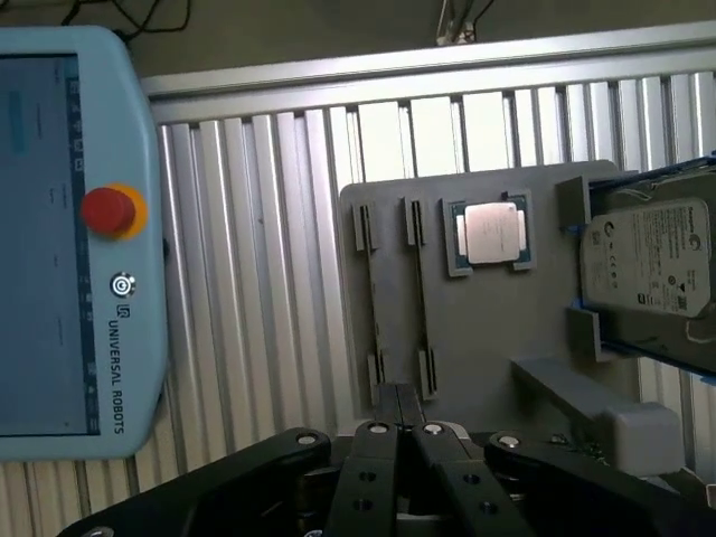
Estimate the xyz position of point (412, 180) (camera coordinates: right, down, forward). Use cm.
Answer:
(4.1, -6.9, 32.8)

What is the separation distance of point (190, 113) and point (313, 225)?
0.417ft

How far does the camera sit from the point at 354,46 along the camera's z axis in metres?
1.119

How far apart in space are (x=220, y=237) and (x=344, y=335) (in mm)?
120

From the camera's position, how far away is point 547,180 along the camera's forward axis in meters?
0.327

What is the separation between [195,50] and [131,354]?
42.37 inches

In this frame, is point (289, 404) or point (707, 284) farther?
point (289, 404)

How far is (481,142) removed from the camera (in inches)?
13.12

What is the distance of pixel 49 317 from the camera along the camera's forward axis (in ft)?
0.993

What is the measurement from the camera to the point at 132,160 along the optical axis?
293mm

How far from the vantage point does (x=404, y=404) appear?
0.135 m

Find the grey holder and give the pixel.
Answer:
(492, 324)

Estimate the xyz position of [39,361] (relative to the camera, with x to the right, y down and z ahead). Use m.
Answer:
(-0.222, 0.062, 0.304)

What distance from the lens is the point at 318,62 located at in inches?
13.05

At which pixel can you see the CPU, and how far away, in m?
(492,234), 0.314 m

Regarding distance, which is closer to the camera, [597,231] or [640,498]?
[640,498]

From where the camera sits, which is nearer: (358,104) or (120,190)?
(120,190)

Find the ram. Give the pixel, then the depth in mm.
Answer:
[420, 295], 328 mm

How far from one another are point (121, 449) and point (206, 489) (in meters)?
0.271

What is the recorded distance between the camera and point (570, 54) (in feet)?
1.084
